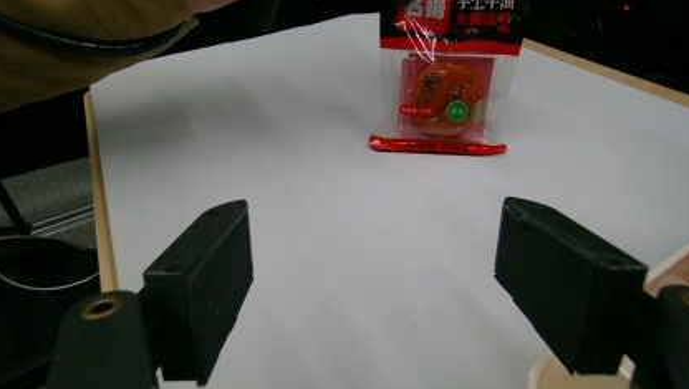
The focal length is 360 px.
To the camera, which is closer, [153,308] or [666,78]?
[153,308]

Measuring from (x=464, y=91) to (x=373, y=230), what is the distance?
0.142m

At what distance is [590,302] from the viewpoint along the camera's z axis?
2.63 inches

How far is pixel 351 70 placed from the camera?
44.0 cm

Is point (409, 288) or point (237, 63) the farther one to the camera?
point (237, 63)

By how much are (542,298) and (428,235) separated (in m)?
0.164

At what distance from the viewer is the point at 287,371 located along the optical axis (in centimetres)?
18.3

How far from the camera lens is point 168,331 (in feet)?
0.213

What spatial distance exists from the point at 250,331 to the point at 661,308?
0.603ft

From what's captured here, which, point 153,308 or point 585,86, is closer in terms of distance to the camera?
point 153,308

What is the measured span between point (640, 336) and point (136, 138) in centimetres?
39.4

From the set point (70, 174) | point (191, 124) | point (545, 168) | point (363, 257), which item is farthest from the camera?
point (70, 174)

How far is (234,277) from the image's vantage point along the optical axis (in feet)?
0.275

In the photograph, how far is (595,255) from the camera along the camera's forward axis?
0.067 m

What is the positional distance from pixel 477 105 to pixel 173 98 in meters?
0.326

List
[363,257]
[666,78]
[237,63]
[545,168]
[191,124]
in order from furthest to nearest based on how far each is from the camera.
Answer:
[666,78]
[237,63]
[191,124]
[545,168]
[363,257]

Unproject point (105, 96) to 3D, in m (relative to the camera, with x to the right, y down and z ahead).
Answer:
(-0.281, -0.115, 0.419)

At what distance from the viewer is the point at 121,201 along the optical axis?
28.6 cm

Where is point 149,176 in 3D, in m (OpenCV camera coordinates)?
(-0.167, -0.016, 0.308)

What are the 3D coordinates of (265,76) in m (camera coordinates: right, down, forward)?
(-0.095, -0.143, 0.437)

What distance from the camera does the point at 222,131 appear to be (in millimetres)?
351

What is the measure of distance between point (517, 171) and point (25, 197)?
5.364ft

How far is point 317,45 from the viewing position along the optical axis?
1.653 ft
